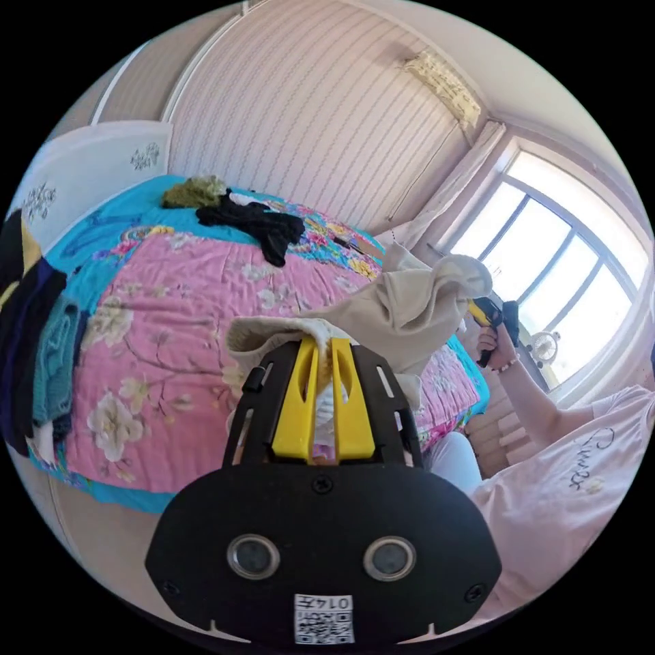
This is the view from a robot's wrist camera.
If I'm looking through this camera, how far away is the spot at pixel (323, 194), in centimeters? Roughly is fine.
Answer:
156 cm.
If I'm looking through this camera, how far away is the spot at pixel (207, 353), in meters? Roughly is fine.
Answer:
0.35 m.
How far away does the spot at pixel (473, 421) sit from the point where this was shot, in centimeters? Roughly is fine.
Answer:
133 cm.
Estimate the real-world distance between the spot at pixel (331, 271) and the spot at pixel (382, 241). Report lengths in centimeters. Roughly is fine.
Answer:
138 cm.
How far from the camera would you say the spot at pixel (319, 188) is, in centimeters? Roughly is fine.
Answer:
151 cm.
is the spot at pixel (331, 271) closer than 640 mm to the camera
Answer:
No.
